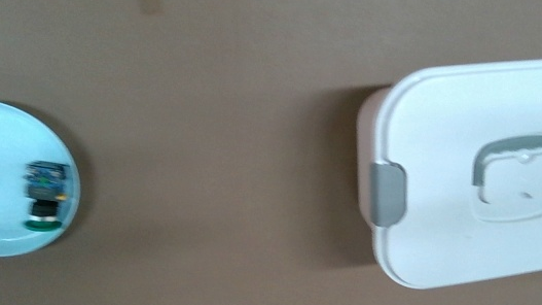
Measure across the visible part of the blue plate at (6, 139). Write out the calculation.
Physical size ≈ 16.9 cm
Edges: (23, 112), (23, 252)
Size in the image = 252 - 112 = 140 px
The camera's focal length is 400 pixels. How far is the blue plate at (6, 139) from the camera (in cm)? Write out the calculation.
Depth = focal length × physical size / size in the image = 400 × 16.9 / 140 = 48.3 cm
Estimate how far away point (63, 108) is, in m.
0.464
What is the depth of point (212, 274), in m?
0.555
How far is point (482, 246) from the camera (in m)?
0.446
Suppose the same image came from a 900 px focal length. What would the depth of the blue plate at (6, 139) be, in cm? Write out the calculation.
Depth = focal length × physical size / size in the image = 900 × 16.9 / 140 = 108.6 cm
